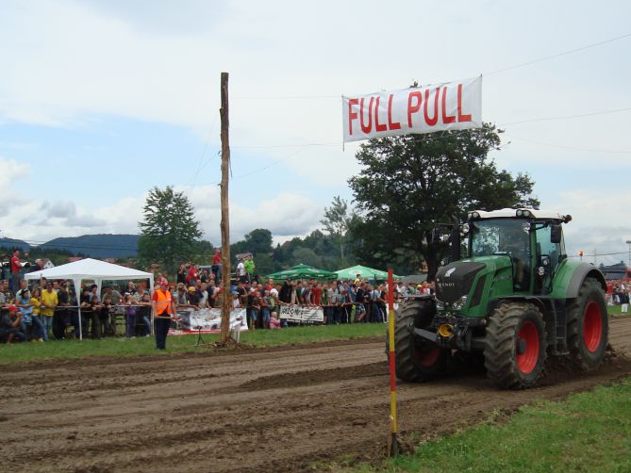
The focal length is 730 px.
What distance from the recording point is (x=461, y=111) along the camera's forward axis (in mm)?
14210

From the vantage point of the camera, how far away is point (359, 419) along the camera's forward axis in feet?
28.1

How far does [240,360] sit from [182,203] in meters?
55.7

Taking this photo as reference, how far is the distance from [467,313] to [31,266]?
23566mm

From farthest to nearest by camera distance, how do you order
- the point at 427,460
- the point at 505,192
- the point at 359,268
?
the point at 505,192 → the point at 359,268 → the point at 427,460

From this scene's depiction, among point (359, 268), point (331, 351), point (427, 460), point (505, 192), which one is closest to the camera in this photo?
point (427, 460)

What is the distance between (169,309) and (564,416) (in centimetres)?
1044

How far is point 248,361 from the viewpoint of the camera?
14.8 m

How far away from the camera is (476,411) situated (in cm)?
918

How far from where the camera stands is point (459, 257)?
1249cm

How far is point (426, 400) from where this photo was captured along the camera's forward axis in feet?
32.7

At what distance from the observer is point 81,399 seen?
994 cm

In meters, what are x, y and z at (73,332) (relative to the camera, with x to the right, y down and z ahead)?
(-6.73, 2.67, 20.52)

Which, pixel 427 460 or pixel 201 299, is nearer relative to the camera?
pixel 427 460

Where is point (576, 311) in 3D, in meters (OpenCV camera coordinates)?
(4.47, 1.28, 12.25)

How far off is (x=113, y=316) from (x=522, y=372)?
13.8 metres

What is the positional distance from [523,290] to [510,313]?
4.37 feet

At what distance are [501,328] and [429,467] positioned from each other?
437 cm

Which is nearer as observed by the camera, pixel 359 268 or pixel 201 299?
pixel 201 299

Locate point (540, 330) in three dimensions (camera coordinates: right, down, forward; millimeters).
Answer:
(3533, 1470, 11244)

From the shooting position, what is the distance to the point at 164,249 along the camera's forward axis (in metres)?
68.9

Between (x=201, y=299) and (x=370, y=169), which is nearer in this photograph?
(x=201, y=299)

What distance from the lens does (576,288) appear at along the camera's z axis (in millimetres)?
12075
